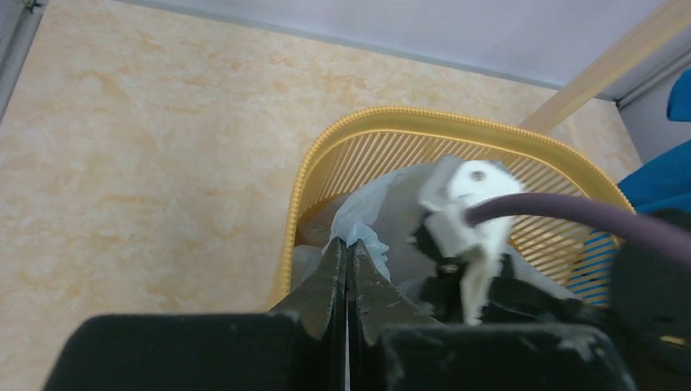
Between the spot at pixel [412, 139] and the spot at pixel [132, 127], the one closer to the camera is the spot at pixel [412, 139].
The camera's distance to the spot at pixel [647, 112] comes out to 83.2 cm.
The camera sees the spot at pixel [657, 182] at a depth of 59.2 cm.
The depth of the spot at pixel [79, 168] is 45.7 cm.
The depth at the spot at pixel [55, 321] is 38.6 cm.
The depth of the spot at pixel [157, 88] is 53.5 cm.
